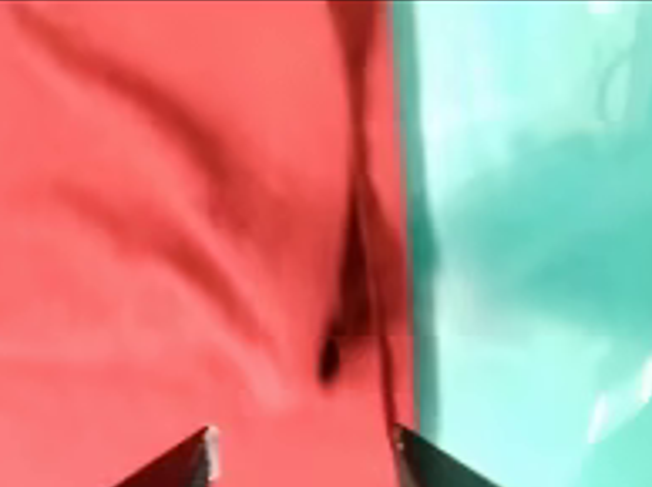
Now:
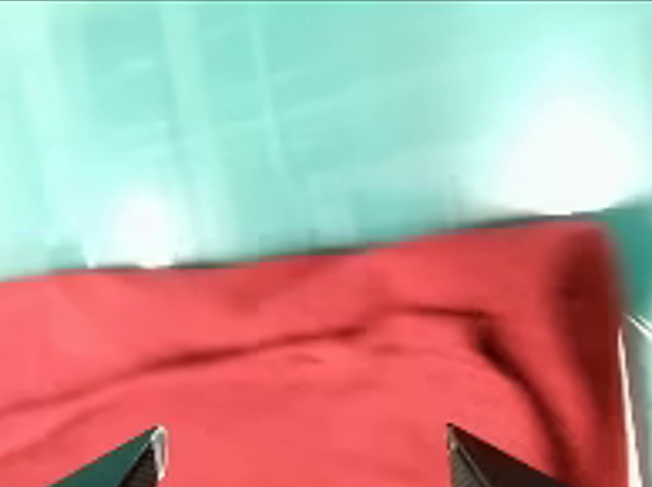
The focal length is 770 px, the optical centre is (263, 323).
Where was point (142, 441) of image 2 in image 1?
on the gripper
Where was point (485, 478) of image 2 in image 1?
on the gripper
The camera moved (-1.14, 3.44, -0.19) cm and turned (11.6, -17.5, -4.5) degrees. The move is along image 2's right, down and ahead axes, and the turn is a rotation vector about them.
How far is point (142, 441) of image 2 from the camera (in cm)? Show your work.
In image 1: it moves with the camera, so can't triangulate
Depth ≈ 18.5 cm
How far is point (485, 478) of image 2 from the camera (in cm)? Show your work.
In image 1: it moves with the camera, so can't triangulate
Depth ≈ 16.2 cm
